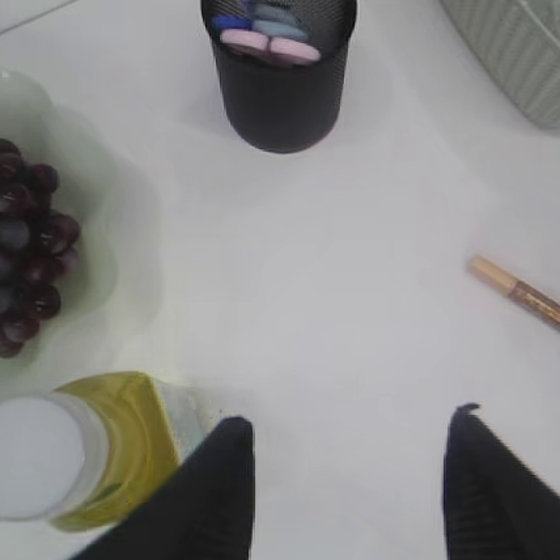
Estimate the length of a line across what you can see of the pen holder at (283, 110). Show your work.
True size ≈ 7.2 cm
Edges: (219, 76), (343, 76)
Size in pixels = 343 − 219 = 124 px
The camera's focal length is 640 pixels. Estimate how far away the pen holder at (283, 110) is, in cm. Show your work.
Distance from the camera = focal length × true size ÷ size in pixels = 640 × 7.2 ÷ 124 = 37.2 cm
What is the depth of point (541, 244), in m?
0.436
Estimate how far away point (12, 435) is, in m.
0.194
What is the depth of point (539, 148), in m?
0.451
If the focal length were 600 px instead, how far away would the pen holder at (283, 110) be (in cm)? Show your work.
Distance from the camera = focal length × true size ÷ size in pixels = 600 × 7.2 ÷ 124 = 34.8 cm
